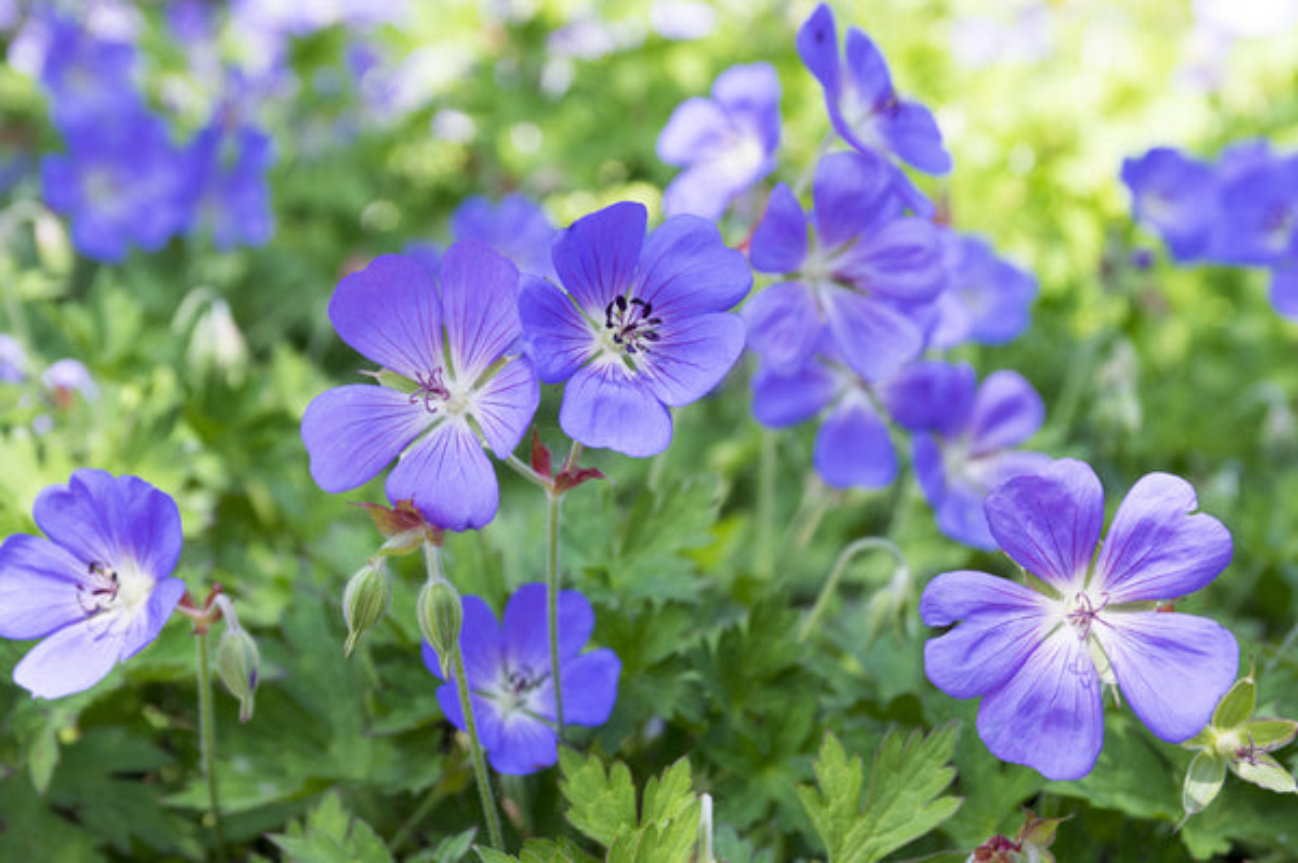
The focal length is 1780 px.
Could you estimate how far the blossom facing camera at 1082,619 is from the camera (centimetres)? 27.1 centimetres
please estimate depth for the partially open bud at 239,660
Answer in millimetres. 284 millimetres
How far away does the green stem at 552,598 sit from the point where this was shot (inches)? 11.4 inches
